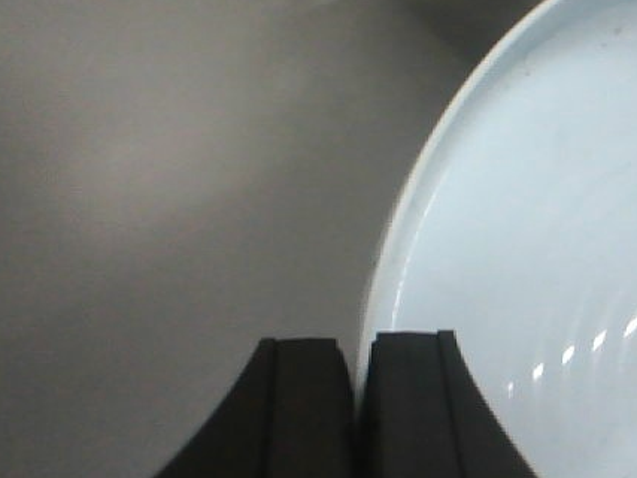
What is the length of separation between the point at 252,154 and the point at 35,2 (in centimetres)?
63.1

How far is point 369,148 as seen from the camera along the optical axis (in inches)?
62.74

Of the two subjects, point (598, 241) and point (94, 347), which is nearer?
point (598, 241)

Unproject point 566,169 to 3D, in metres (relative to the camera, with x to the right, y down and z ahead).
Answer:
(0.057, -0.016, 0.166)

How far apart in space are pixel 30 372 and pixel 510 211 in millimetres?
1168

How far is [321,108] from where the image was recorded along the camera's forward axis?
5.399 feet

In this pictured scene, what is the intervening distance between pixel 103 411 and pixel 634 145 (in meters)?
1.129

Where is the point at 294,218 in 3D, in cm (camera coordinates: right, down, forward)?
(-4.6, -4.0, 145.8)

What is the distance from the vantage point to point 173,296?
1318 mm

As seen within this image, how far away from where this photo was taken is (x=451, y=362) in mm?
103

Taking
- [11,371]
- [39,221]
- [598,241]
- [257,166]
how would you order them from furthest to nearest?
[257,166], [39,221], [11,371], [598,241]

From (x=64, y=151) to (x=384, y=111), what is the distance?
2.263ft

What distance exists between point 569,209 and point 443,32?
5.948 feet

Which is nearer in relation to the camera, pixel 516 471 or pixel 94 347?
pixel 516 471

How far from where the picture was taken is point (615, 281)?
0.170 metres

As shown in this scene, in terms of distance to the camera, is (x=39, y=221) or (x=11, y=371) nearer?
(x=11, y=371)

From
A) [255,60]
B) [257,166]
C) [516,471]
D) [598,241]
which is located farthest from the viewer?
[255,60]

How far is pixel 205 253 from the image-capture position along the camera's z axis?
1.380 meters

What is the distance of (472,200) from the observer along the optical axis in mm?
156

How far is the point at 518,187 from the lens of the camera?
16.1 cm

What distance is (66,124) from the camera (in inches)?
58.70

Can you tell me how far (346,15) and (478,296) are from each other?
5.916ft

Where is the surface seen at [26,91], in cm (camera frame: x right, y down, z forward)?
(-59.2, -30.0, 151.9)
